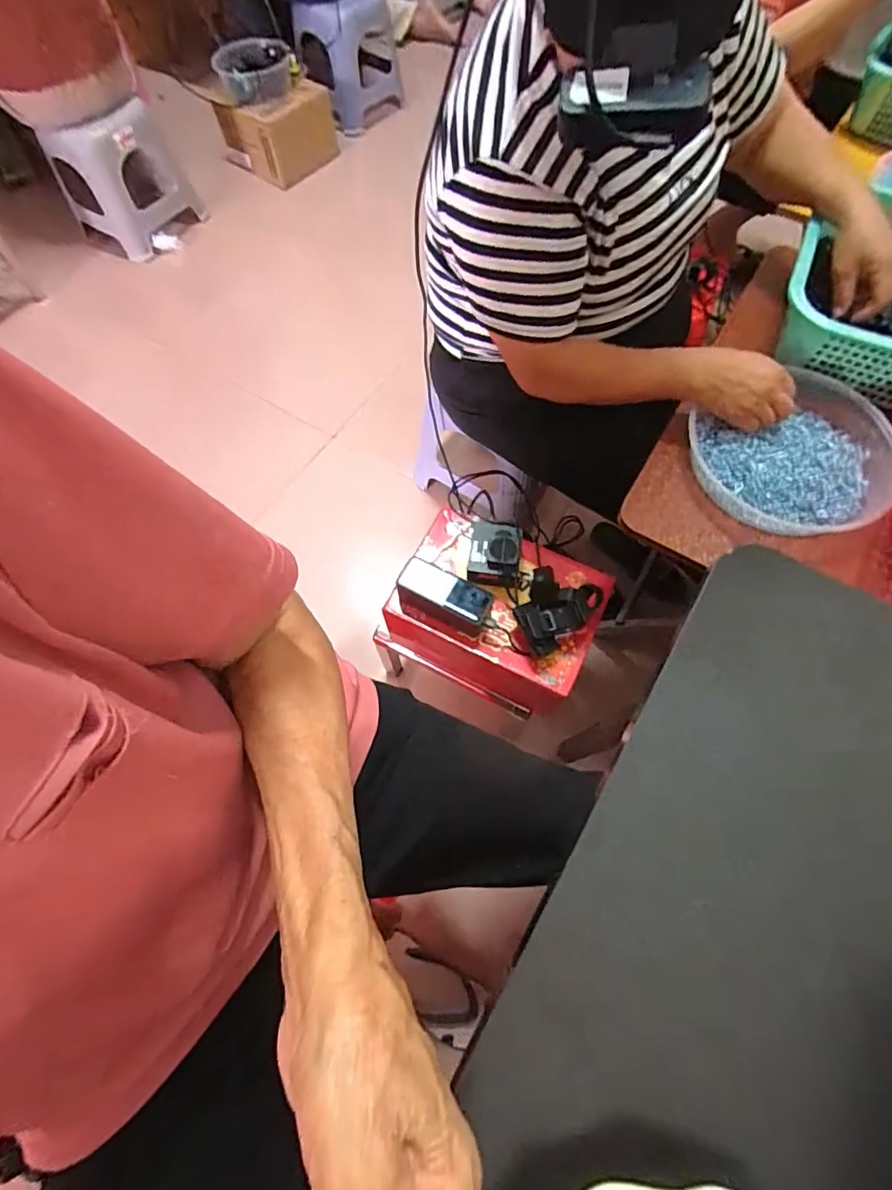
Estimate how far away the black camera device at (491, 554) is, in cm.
71.7
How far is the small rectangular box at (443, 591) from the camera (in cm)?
69.6
